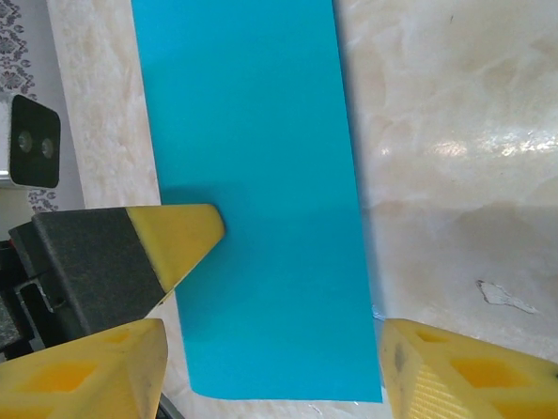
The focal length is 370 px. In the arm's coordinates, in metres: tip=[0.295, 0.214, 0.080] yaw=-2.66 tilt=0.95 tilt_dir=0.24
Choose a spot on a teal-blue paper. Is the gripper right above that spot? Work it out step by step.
Teal-blue paper: pixel (239, 47)
Going straight down, the gripper lands at: (429, 264)
Gap right in the picture ~ -0.086 m
Gap up in the picture ~ 0.082 m
Picture right, in the arm's axes = (cos(yaw), sin(yaw)) = (cos(-2.66), sin(-2.66)) = (-0.886, -0.463)
Picture up, in the arm's axes = (-sin(yaw), cos(yaw)) = (0.463, -0.886)
Move = gap right * picture right + gap up * picture up = -0.086 * (-0.886, -0.463) + 0.082 * (0.463, -0.886) = (0.114, -0.033) m
New position = tip + move = (0.295, 0.214) + (0.114, -0.033) = (0.409, 0.181) m
Distance to move = sqrt(0.114**2 + (-0.033)**2) = 0.119 m
Lined up (within 0.02 m)? 0.119 >= 0.02, so no
